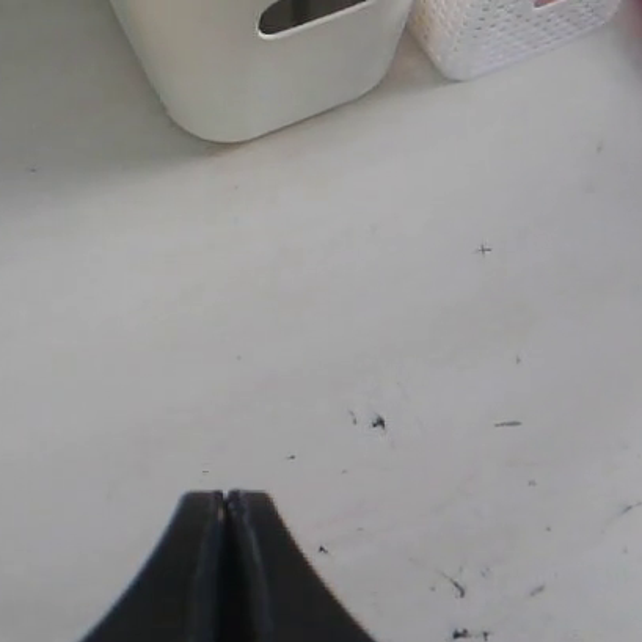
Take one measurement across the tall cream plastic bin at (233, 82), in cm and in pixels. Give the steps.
Real size ≈ 14.7 cm
Opposite edges: (146, 71), (385, 71)
Apparent size = 385 − 146 = 239 px
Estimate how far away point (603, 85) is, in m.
0.498
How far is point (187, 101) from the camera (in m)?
0.457
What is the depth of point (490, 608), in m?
0.378
